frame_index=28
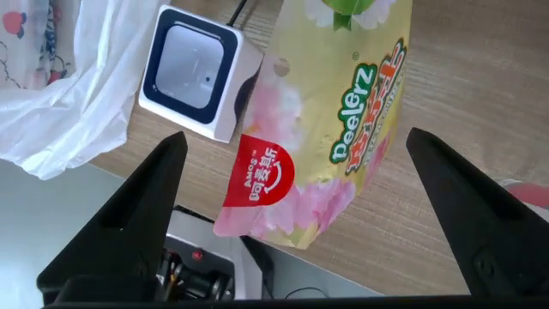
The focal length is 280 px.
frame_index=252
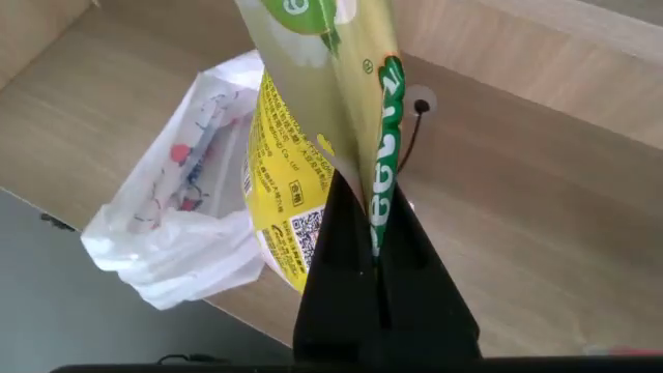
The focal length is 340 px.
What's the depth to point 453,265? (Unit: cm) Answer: 45.0 centimetres.
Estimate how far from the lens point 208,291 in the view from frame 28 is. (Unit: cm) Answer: 94.7 centimetres.
